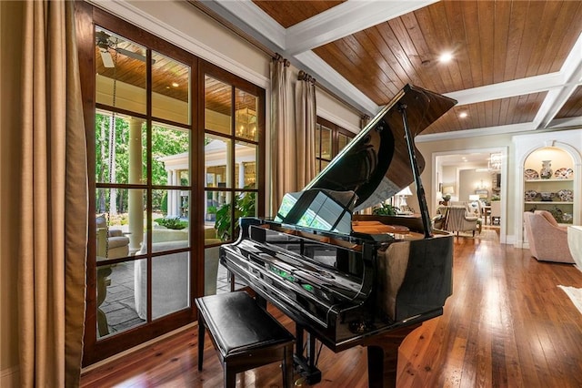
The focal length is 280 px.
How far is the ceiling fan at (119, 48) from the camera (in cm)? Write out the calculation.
Opposite edges: (98, 49), (145, 49)
Real size: about 33.3 cm
Size in pixels = 145 - 98 = 47 px
Depth = focal length * real size / size in pixels = 280 * 33.3 / 47 = 198.4 cm
